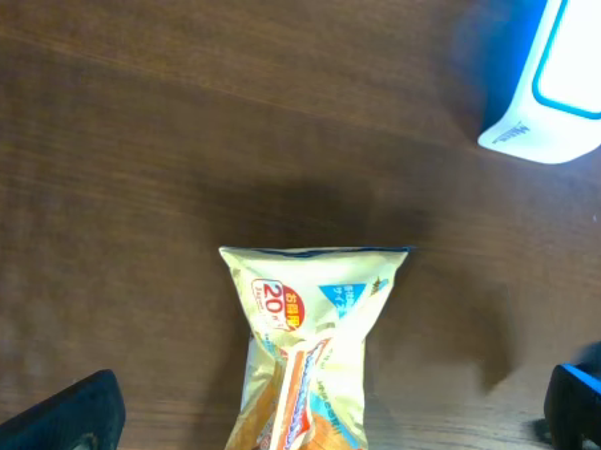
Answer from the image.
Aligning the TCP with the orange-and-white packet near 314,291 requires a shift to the left.
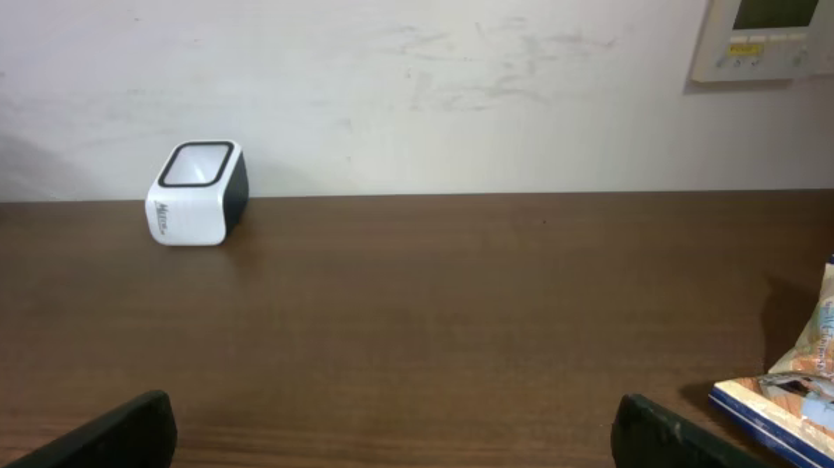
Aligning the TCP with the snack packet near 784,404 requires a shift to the right.
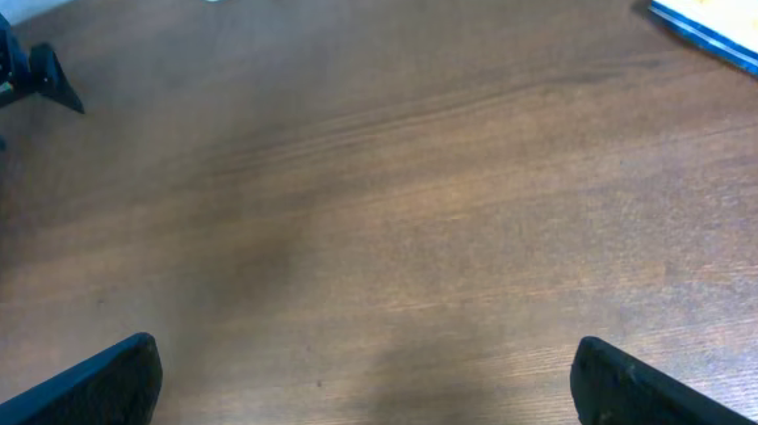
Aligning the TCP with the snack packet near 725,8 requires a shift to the right.
